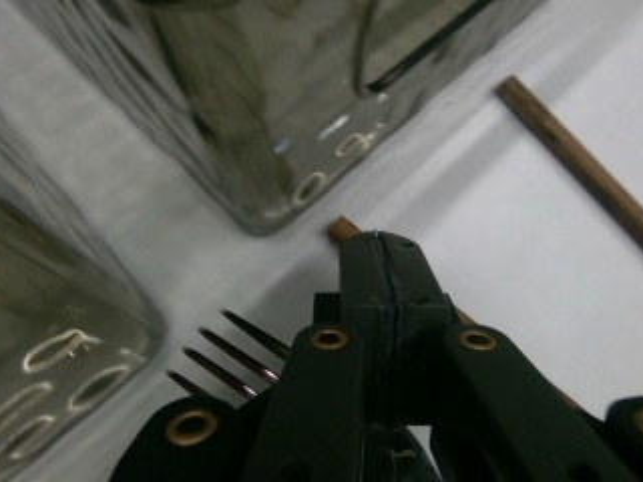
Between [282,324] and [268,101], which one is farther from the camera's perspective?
[282,324]

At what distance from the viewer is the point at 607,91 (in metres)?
0.145

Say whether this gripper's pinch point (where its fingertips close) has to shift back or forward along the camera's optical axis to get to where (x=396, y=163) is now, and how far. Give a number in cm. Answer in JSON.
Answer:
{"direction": "forward", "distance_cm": 2.0}

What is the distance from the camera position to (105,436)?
0.105 m

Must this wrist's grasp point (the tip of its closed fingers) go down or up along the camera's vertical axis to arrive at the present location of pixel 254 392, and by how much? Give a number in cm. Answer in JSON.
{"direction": "down", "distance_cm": 3.0}

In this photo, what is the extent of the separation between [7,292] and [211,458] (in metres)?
0.036

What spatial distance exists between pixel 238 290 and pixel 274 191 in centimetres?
3.1

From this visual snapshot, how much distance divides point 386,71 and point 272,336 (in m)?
0.072

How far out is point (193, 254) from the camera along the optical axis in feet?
0.401

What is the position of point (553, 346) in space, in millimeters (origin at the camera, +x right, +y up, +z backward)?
(62, -28, -114)

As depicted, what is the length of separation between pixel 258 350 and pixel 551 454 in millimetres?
77

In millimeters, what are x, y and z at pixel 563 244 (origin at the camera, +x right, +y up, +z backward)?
(71, -1, -124)

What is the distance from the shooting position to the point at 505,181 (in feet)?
0.432

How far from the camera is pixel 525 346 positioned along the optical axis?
114 mm

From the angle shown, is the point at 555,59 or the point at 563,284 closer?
the point at 563,284

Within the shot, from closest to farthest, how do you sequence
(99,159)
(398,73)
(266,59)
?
(266,59) < (398,73) < (99,159)

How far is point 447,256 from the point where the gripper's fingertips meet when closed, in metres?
0.024

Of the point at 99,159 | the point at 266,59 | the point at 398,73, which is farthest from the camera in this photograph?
the point at 99,159

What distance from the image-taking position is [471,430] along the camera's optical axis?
0.060m

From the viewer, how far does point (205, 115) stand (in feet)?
0.252

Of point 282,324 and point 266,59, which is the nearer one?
point 266,59

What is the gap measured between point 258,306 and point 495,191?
7.8cm

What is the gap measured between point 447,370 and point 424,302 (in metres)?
0.013

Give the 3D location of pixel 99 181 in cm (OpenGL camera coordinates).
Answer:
(-6.5, 1.7, -13.0)

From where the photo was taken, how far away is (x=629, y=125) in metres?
0.140

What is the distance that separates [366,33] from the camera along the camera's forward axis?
84mm

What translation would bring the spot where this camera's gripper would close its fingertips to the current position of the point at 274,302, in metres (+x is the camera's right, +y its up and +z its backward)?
(-0.026, -0.009, -0.004)
